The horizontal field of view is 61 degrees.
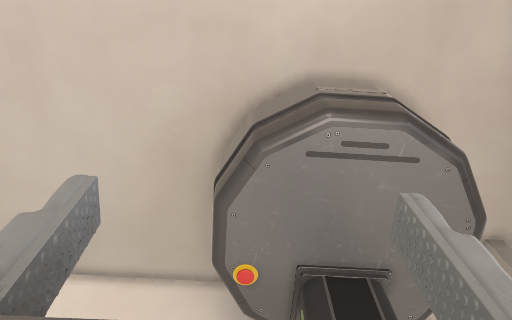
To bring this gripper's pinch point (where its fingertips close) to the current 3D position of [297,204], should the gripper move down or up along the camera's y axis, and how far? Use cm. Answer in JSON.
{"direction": "down", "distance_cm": 6.1}

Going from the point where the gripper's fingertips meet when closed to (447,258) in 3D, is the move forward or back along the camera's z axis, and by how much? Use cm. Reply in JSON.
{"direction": "back", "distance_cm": 4.0}

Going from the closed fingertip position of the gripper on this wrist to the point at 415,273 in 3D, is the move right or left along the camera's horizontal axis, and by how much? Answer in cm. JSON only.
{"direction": "right", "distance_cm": 5.6}

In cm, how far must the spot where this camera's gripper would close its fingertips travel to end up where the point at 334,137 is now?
57.9

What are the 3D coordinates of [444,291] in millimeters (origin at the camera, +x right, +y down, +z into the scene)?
(53, 37, 122)

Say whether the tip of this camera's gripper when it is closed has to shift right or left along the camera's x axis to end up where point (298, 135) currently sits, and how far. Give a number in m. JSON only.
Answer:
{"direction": "right", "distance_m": 0.074}

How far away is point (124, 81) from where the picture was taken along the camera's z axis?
0.946 meters

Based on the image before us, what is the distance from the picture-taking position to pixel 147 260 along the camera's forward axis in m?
1.121

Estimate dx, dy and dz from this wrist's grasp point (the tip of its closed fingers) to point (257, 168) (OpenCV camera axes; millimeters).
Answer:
(5, -3, 580)

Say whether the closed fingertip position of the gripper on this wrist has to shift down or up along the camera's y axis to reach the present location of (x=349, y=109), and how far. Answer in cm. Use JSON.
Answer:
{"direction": "up", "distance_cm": 10.2}

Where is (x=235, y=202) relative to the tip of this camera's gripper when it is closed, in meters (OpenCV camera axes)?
(-0.034, 0.058, 0.604)

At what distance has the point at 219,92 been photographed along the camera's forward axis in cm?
95.7

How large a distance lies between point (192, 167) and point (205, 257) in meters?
0.254

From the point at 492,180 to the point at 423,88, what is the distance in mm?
301

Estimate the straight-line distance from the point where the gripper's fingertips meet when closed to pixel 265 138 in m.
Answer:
0.577

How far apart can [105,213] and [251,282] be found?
448 mm

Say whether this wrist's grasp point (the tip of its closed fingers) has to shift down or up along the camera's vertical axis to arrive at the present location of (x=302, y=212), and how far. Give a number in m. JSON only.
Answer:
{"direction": "down", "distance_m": 0.076}

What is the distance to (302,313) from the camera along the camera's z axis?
781mm

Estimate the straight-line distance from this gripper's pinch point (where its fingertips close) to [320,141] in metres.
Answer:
0.575

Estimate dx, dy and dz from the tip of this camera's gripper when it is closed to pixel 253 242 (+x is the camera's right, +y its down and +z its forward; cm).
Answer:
(-0.2, 13.5, 63.5)
